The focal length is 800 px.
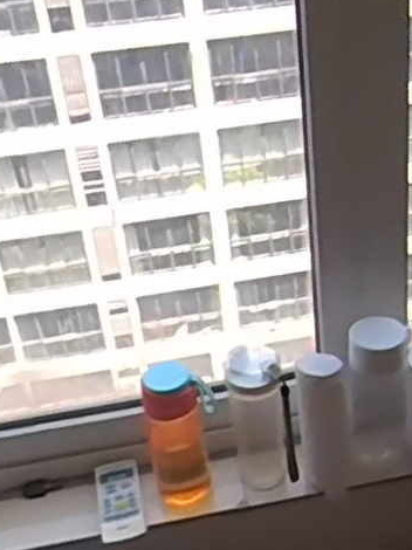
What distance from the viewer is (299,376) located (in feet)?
3.347

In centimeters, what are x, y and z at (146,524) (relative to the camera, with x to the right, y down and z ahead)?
(-7.4, 32.0, 103.9)

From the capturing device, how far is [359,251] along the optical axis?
97.8 centimetres

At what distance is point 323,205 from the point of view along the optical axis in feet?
3.173

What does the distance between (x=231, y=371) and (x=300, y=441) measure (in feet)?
0.513

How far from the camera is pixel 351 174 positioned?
942mm

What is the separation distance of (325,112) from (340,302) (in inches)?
9.69

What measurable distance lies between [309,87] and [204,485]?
53.2cm

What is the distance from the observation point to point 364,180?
96.0 centimetres

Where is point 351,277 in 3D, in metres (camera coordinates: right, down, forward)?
(0.183, 0.004, 0.988)

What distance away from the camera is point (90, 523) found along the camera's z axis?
104.2cm

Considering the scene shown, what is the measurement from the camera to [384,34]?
34.79 inches

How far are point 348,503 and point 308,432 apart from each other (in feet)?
0.397

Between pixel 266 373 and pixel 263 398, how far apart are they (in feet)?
0.140

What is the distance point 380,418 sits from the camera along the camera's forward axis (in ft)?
3.487

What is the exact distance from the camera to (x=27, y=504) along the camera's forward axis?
1.103 meters

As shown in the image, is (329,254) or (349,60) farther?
(329,254)

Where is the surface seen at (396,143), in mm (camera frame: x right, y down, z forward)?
(227, -157, 935)

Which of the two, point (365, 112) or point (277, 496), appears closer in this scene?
point (365, 112)

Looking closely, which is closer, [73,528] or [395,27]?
[395,27]
